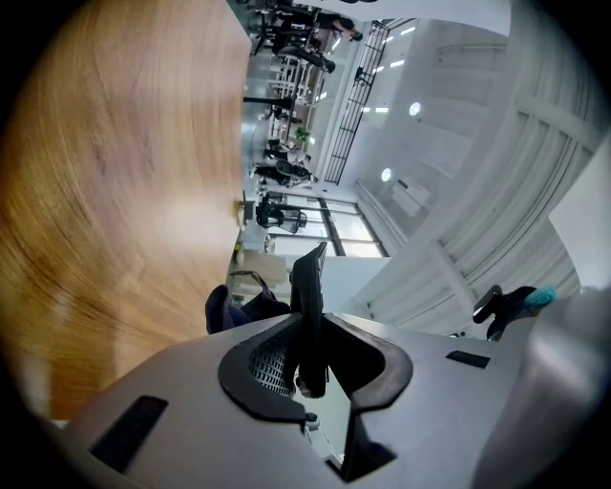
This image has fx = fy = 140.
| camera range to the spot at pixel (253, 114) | 92.0 in |
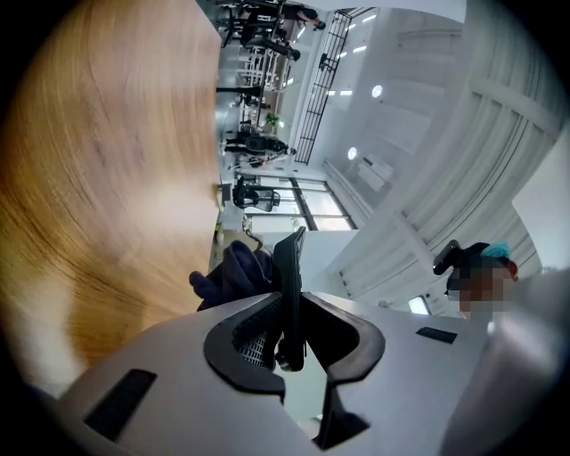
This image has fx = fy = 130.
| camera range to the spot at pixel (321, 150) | 252.4 in |
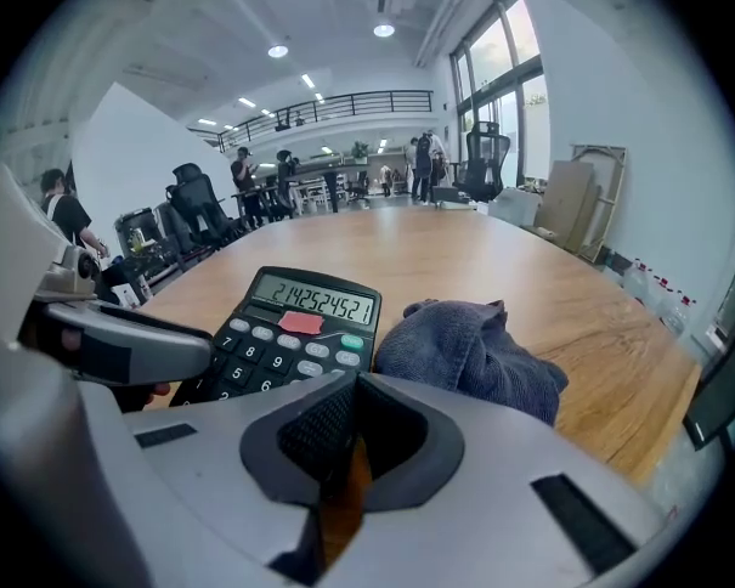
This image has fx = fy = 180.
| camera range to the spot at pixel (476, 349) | 4.0 in |
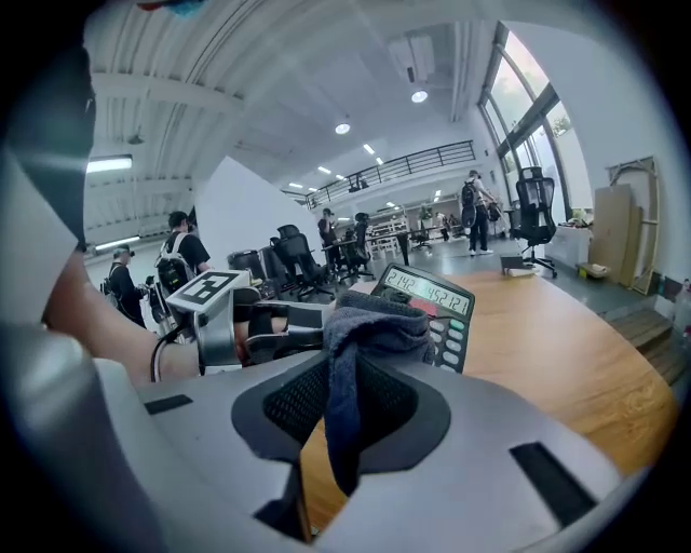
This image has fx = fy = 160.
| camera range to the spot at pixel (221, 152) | 63.1 in |
